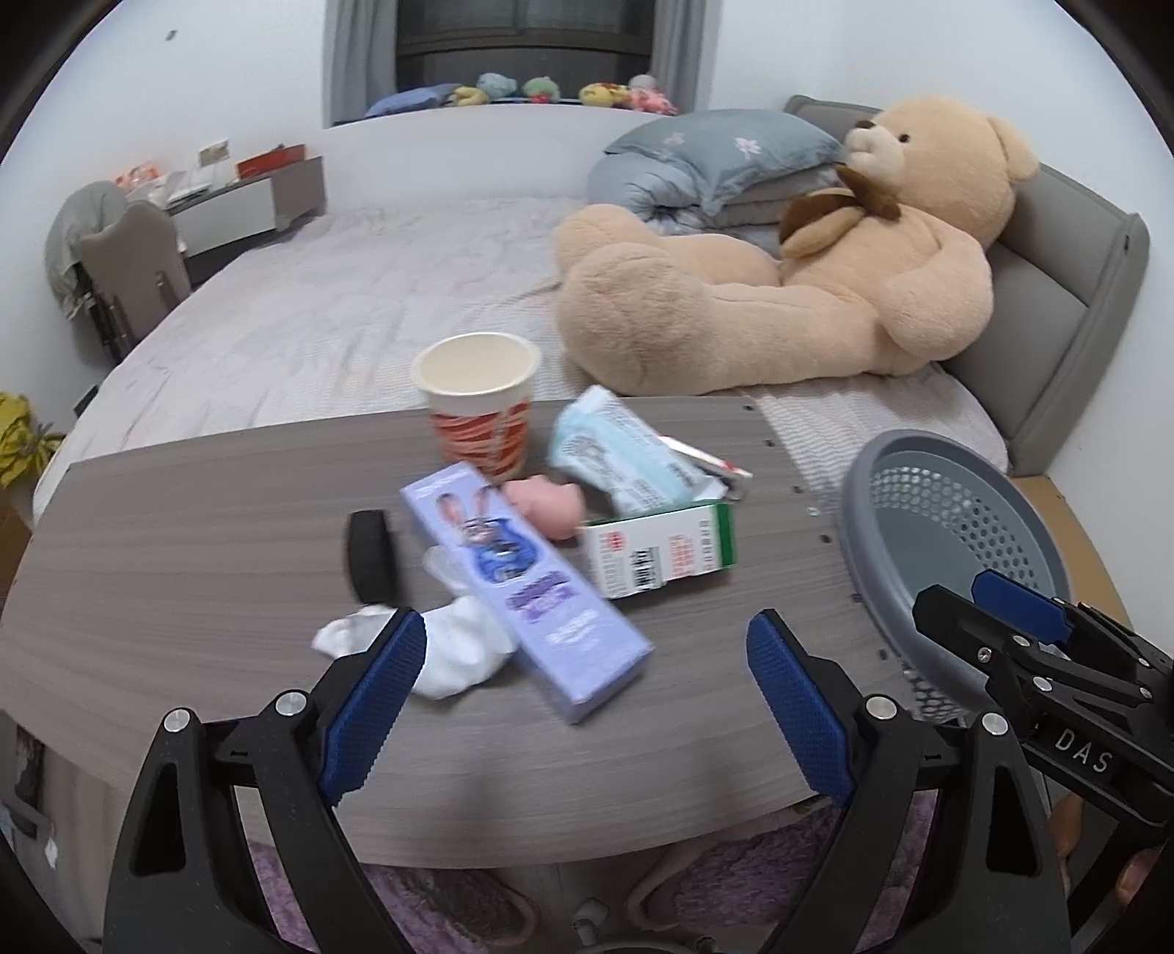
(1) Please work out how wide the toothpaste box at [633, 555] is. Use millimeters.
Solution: 36
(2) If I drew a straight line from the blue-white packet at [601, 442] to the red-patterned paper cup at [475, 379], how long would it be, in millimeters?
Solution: 90
